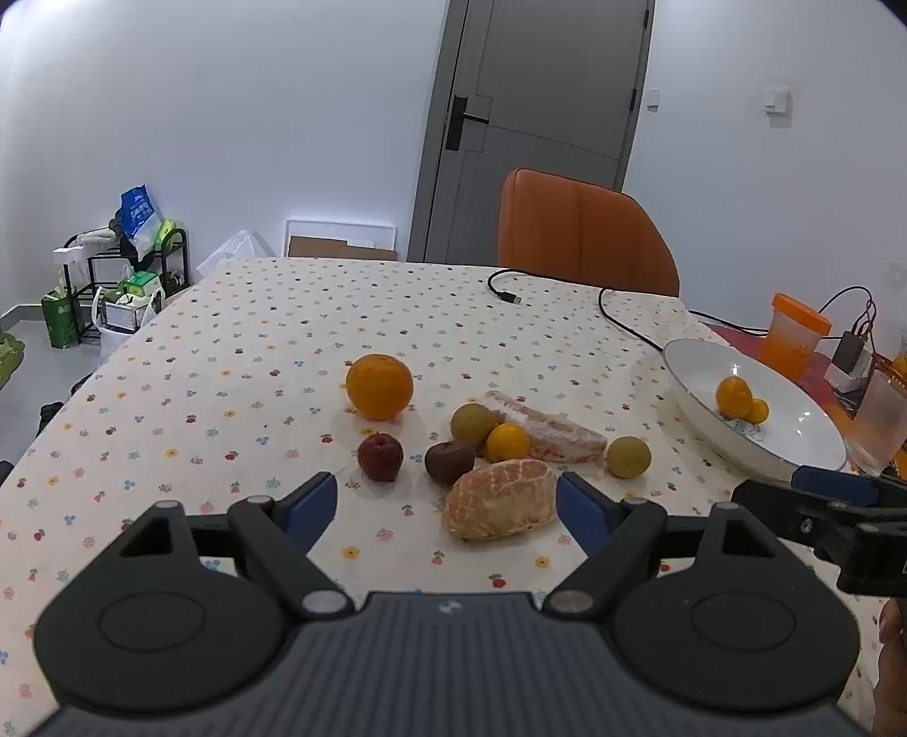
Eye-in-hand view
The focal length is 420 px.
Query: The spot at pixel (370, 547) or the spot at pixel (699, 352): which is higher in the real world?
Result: The spot at pixel (699, 352) is higher.
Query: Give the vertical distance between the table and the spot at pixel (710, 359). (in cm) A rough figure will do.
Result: It's 3 cm up.
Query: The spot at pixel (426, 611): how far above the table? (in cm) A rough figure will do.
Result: It's 10 cm up.
